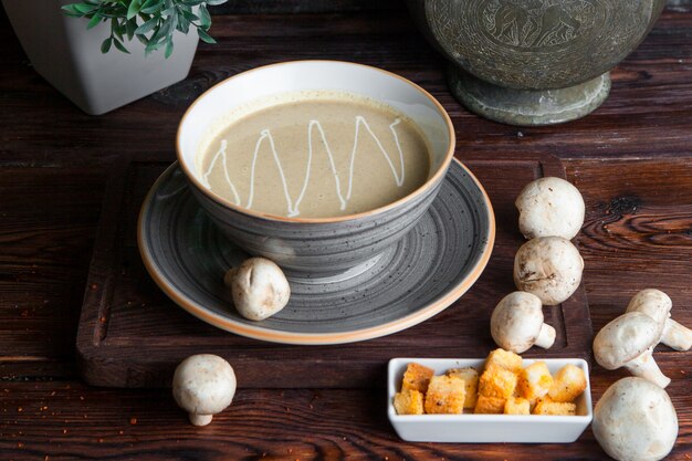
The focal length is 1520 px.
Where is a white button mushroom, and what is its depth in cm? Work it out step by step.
Position in the image: (630, 346)
Edges: (606, 325), (669, 383)
Apparent span = √((669 − 606)² + (383 − 325)²) = 86 px
Physical span ≈ 4.7 cm
Depth = focal length × physical span ÷ apparent span = 1520 × 4.7 ÷ 86 = 83.1 cm
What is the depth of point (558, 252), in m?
0.87
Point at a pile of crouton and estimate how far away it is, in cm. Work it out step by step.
Position in the image: (491, 389)
Edges: (396, 396), (584, 385)
Apparent span = √((584 − 396)² + (396 − 385)²) = 188 px
Physical span ≈ 10.2 cm
Depth = focal length × physical span ÷ apparent span = 1520 × 10.2 ÷ 188 = 82.5 cm
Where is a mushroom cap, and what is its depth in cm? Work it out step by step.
Position in the image: (551, 209)
Edges: (514, 203), (584, 211)
Apparent span = √((584 − 514)² + (211 − 203)²) = 70 px
Physical span ≈ 4.2 cm
Depth = focal length × physical span ÷ apparent span = 1520 × 4.2 ÷ 70 = 91.2 cm
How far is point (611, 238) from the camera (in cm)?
96.3
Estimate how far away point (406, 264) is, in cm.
89.5
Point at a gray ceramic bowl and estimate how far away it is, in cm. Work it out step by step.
Position in the image: (316, 233)
Edges: (179, 158), (442, 176)
Apparent span = √((442 − 179)² + (176 − 158)²) = 264 px
Physical span ≈ 15.0 cm
Depth = focal length × physical span ÷ apparent span = 1520 × 15.0 ÷ 264 = 86.4 cm
